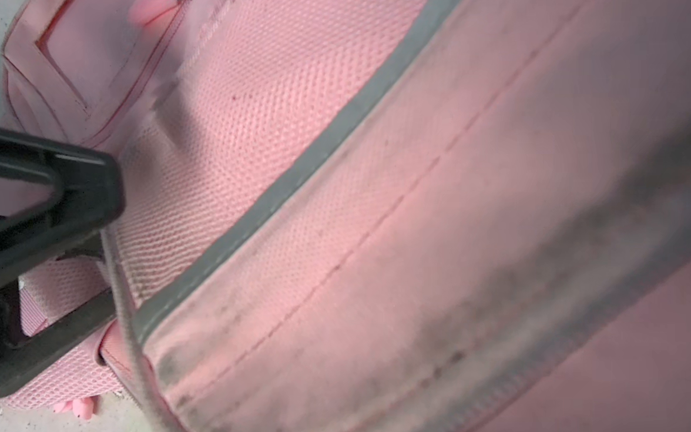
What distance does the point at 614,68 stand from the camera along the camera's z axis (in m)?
0.072

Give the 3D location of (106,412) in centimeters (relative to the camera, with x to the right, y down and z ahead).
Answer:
(-14.5, 11.2, 21.1)

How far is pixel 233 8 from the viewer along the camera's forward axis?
0.124 meters

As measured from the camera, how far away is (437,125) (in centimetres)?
7.8

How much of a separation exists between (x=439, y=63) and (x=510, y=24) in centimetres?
1.3

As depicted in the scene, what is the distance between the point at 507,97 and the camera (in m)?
0.075

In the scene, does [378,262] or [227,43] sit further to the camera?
[227,43]

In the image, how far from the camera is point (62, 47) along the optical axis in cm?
17.8

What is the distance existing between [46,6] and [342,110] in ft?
0.639

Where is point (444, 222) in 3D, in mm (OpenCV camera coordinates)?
(16, 2, 73)

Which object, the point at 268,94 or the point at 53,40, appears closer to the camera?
the point at 268,94

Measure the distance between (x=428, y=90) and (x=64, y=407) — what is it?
271mm

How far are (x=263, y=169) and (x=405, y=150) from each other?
0.038m

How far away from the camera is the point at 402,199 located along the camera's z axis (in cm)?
7.5

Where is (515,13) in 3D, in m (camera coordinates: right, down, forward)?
(0.029, -0.033, 0.081)

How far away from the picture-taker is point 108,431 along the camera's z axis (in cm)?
20.8

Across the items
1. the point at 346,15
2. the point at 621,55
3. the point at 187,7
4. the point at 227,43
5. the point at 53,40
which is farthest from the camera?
the point at 53,40

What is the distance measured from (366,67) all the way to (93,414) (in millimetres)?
246

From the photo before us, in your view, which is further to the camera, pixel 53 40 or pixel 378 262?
pixel 53 40

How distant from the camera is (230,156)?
10.8 centimetres

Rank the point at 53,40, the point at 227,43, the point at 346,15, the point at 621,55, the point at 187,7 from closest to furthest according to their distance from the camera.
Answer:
the point at 621,55 < the point at 346,15 < the point at 227,43 < the point at 187,7 < the point at 53,40

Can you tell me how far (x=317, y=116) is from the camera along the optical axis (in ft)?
0.318
